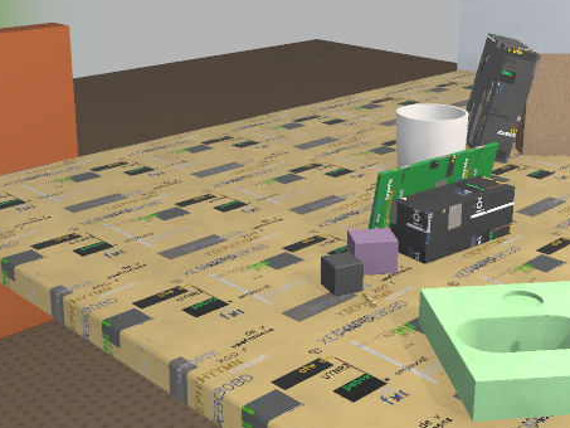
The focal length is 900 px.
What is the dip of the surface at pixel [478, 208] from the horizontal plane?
Approximately 90 deg.
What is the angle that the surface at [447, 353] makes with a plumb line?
Approximately 0 deg.
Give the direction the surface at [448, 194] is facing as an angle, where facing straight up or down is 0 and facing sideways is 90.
Approximately 0 deg.
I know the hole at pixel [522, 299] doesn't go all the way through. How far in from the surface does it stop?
Approximately 0.004 m.
